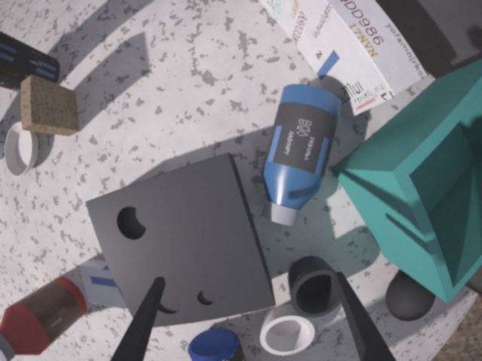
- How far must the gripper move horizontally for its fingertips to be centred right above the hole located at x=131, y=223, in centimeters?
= 9
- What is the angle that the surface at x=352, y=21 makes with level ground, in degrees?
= 0
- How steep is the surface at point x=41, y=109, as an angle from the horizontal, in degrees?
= 90
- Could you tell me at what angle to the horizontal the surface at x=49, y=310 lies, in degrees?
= 90
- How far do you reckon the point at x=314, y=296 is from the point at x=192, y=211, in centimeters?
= 14
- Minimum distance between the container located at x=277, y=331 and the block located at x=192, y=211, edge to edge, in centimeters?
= 3
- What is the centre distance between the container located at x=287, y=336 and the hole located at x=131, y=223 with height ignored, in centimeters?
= 18
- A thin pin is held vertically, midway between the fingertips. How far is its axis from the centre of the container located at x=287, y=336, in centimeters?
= 11
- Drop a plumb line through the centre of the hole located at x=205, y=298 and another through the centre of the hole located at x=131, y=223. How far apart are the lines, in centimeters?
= 8
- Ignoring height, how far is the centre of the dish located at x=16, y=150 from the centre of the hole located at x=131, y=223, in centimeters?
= 20
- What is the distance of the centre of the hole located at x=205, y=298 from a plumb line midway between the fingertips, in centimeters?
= 5
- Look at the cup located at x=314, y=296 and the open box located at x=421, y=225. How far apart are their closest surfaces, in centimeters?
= 5
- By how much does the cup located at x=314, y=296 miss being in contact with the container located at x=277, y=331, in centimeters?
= 1
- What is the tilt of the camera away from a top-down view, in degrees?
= 4
